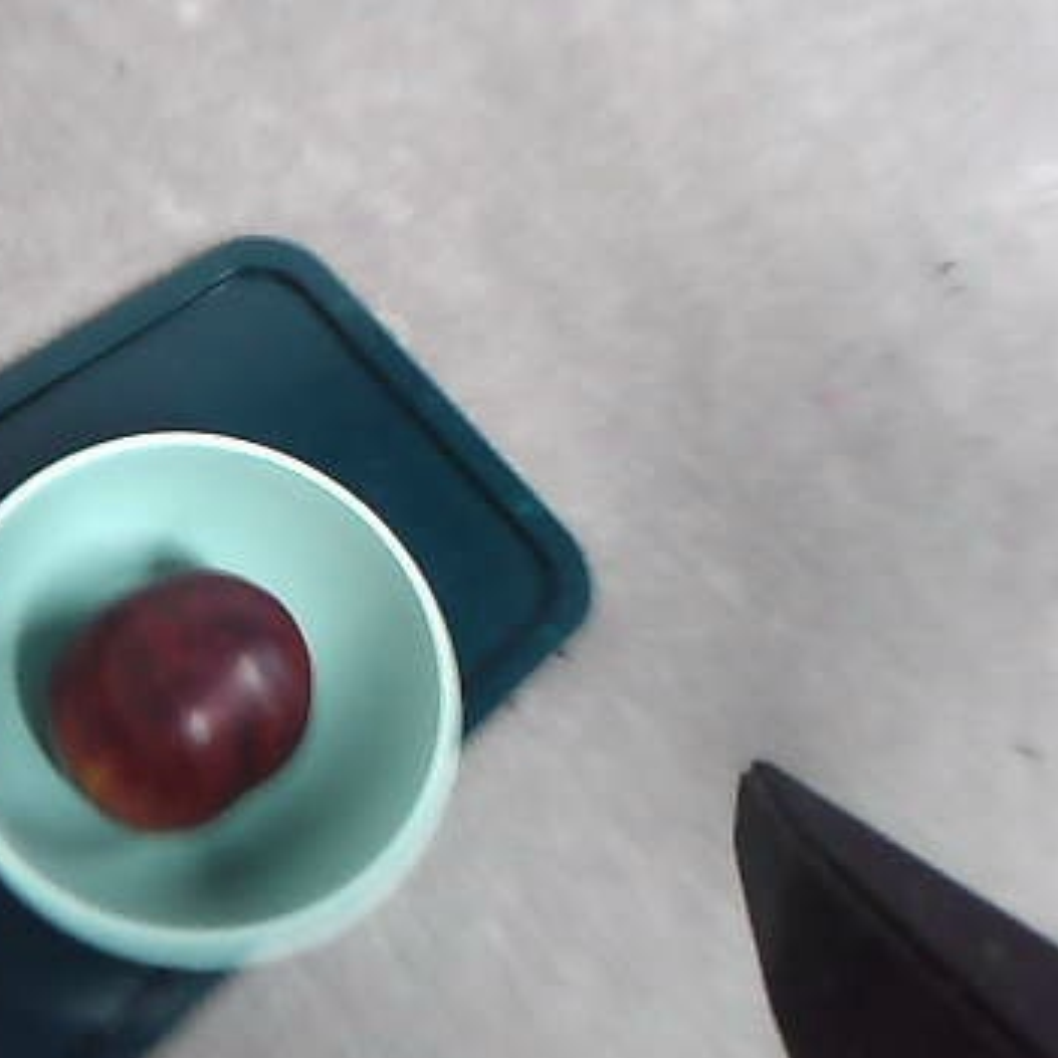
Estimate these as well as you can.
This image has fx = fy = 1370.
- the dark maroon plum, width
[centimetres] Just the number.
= 6.3
